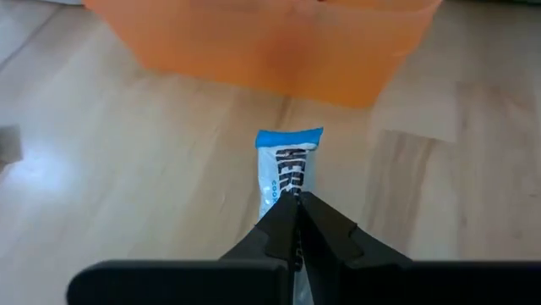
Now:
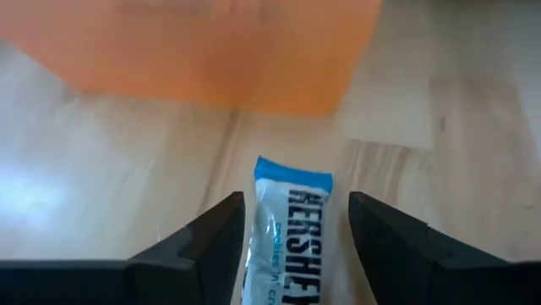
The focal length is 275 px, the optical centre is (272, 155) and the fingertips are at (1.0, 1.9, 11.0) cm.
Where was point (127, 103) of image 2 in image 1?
[191, 84]
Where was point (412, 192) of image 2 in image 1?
[435, 176]
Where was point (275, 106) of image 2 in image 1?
[323, 96]
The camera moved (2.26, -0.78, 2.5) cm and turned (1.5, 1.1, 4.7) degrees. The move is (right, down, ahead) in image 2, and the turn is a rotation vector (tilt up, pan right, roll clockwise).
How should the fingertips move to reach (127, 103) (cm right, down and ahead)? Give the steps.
Match in image 1: (191, 84)
Lens distortion: small
Without the rotation = (191, 84) rotated by (-1.5, -1.1, -4.7) degrees = (180, 98)
Shift in x = 180 − 127 = 53 px
Pixels from centre = 180 − 272 = -92 px
Depth = (focal length × move right − pixels from centre × move ahead) ÷ shift = (275 × 2.26 − (-92) × 2.5) ÷ 53 = (621.5 − (-230)) ÷ 53 = 851.5 ÷ 53 = 16.1 cm
Right of the camera = (x − centre x) × depth ÷ focal length = (127 − 272) × 16.1 ÷ 275 = -8.5 cm
Down from the camera = (y − centre y) × depth ÷ focal length = (103 − 155) × 16.1 ÷ 275 = -3.0 cm
Offset = (right, down, depth) − fingertips = (-8.5, -3.0, 16.1) − (1.0, 1.9, 11.0) = (-9.5, -4.9, 5.1) cm
Between the fingers? no
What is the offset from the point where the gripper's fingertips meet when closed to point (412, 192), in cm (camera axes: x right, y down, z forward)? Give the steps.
Match in image 1: (435, 176)
Lens distortion: small
Without the rotation = (435, 176) rotated by (-1.5, -1.1, -4.7) degrees = (430, 170)
Shift in y = 170 − 192 = -22 px
Pixels from centre = 170 − 155 = 15 px
Depth = (focal length × move down − pixels from centre × move ahead) ÷ shift = (275 × (-0.78) − 15 × 2.5) ÷ (-22) = (-214.5 − 37.5) ÷ (-22) = -252 ÷ (-22) = 11.5 cm
Right of the camera = (x − centre x) × depth ÷ focal length = (412 − 272) × 11.5 ÷ 275 = 5.9 cm
Down from the camera = (y − centre y) × depth ÷ focal length = (192 − 155) × 11.5 ÷ 275 = 1.5 cm
Offset = (right, down, depth) − fingertips = (5.9, 1.5, 11.5) − (1.0, 1.9, 11.0) = (4.9, -0.4, 0.5) cm
Between the fingers? maybe
